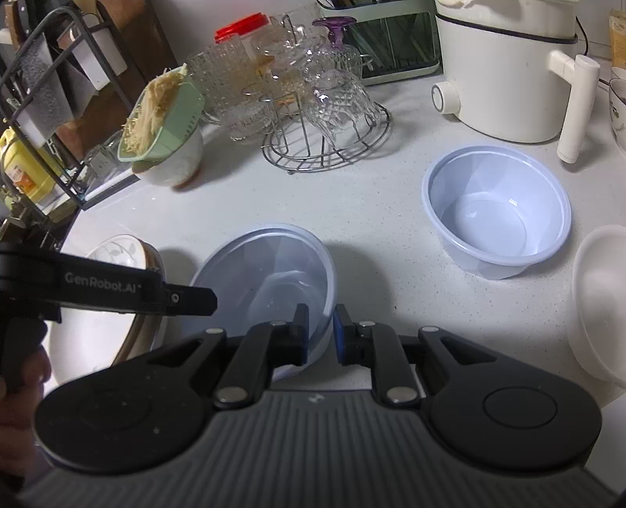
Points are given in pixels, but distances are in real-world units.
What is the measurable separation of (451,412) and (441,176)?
0.20 metres

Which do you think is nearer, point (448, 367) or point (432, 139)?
point (448, 367)

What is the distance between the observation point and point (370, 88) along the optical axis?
40.5cm

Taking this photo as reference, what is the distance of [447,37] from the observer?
227 mm

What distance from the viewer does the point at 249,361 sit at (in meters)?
0.07

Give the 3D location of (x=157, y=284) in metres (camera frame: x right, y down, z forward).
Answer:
(-0.078, 0.022, 0.126)

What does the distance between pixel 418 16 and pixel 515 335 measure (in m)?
0.43

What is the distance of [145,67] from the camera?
0.38 metres

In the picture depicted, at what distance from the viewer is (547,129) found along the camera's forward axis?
22.8cm

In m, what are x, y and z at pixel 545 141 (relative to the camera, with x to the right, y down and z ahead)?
(0.268, -0.115, 0.246)

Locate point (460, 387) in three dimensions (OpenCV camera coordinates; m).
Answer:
(0.033, 0.034, 0.055)

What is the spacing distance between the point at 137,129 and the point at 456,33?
1.328 ft

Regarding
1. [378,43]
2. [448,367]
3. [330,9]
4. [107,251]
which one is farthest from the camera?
[378,43]

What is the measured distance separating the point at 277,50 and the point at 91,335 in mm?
415

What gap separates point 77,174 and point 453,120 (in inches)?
28.83

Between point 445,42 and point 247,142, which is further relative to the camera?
point 247,142

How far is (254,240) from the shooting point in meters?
0.19

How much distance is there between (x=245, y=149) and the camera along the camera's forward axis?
390 millimetres

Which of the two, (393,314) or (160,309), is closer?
(160,309)

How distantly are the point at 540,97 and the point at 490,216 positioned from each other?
0.473 ft

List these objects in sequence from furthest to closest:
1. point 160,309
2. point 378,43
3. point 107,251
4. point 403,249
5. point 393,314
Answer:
point 378,43 → point 107,251 → point 403,249 → point 393,314 → point 160,309

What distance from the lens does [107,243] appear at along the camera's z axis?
278mm

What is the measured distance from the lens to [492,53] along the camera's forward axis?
0.19 m
